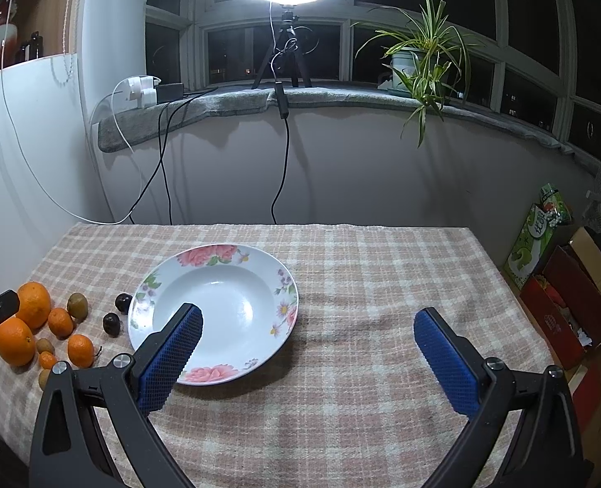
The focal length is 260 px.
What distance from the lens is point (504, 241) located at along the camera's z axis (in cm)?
59.6

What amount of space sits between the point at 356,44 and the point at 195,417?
1.320 metres

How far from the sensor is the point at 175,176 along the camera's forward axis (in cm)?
50.5

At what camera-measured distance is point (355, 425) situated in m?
0.165

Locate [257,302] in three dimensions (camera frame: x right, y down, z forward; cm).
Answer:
(-4.5, 6.2, 26.3)

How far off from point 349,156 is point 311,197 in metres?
0.120

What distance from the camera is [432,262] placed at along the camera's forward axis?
324 millimetres

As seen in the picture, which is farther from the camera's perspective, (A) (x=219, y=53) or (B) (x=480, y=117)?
(A) (x=219, y=53)

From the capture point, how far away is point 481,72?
33.87 inches

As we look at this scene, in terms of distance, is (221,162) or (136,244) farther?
(221,162)

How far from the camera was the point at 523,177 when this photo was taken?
469 millimetres

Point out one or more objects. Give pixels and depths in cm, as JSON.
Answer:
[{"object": "plant", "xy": [424, 62], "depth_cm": 30.8}, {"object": "checked cloth", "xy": [367, 305], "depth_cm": 27.1}, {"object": "tripod", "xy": [294, 64], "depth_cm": 44.2}, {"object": "grey-padded sill", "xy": [346, 96], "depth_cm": 40.2}]

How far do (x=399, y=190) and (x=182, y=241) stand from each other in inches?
17.30

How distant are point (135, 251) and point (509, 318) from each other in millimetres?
535

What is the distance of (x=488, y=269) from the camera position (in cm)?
30.0

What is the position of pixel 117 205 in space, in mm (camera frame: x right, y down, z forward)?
(-482, -97, 544)

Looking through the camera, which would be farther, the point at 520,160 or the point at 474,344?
the point at 520,160

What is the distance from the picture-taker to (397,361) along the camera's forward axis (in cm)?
21.1
